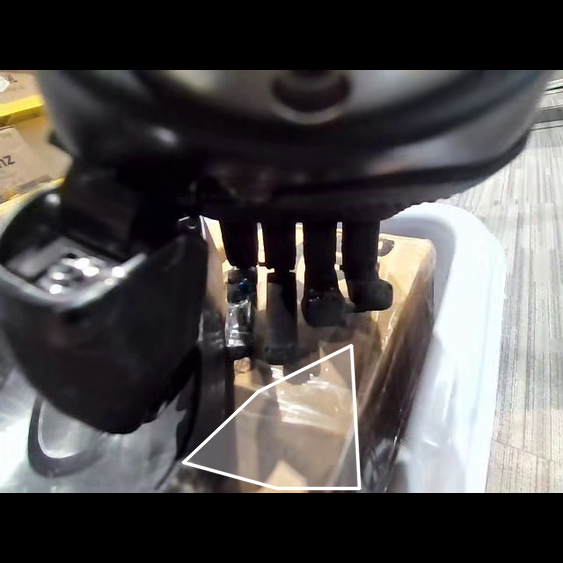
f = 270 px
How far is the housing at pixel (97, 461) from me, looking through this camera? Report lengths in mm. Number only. 110
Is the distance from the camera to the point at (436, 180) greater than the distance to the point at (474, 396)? No.
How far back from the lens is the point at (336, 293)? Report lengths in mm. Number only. 100
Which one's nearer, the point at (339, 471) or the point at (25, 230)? point at (25, 230)
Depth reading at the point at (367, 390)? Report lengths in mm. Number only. 95
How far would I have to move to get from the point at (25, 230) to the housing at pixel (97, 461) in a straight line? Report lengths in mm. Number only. 111
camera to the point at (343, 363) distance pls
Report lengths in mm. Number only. 104
